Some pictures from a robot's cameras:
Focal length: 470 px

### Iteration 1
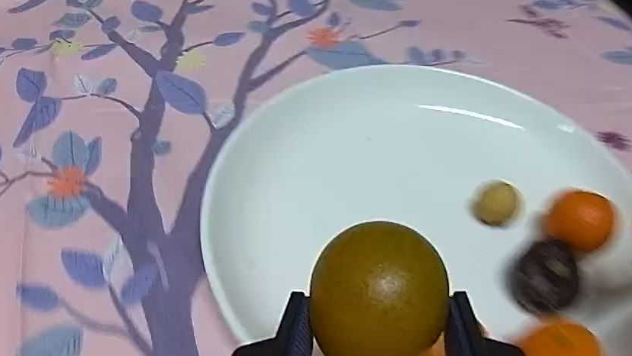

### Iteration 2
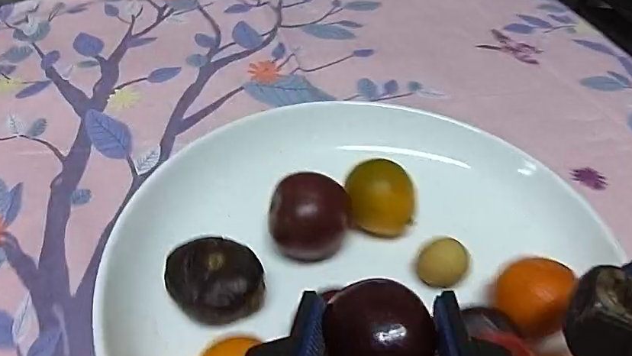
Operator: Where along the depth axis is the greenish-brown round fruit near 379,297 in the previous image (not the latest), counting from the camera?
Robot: 0.109 metres
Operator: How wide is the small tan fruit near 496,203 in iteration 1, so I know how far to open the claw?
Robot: 0.027 metres
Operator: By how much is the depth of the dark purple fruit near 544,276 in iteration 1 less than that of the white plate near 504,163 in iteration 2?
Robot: 0.060 metres
